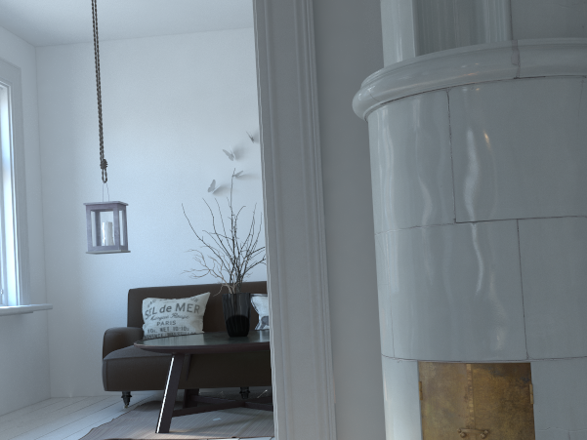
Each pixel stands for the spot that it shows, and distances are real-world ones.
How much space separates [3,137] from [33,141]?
51 centimetres

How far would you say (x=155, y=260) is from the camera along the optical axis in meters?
6.77

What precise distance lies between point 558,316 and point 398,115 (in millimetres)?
606

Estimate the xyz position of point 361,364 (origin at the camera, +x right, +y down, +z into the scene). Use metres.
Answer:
(0.20, 0.43, 2.58)

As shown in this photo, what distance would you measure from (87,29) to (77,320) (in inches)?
88.7

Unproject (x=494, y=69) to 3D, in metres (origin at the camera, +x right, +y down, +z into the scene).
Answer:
(0.44, -0.33, 1.93)

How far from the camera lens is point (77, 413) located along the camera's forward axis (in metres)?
5.88

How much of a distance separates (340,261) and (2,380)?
4187 millimetres

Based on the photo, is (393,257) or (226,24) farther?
(226,24)

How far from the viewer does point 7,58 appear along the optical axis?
6.49 metres

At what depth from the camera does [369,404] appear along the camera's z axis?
8.43 feet

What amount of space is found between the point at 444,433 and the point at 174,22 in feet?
16.9

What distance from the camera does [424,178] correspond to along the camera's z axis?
2.04 meters

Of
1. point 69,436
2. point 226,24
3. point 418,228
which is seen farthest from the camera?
point 226,24

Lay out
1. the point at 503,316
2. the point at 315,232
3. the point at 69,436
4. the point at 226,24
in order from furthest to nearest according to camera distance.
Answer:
the point at 226,24 > the point at 69,436 > the point at 315,232 > the point at 503,316

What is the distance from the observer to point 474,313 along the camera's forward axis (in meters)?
1.95

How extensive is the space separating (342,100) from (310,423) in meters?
0.97

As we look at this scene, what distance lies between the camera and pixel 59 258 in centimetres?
688

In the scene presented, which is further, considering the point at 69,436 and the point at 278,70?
the point at 69,436

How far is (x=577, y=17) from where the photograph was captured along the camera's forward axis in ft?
6.66

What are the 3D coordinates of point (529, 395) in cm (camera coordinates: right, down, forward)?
(52, 39, 190)

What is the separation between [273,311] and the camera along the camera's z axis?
257cm
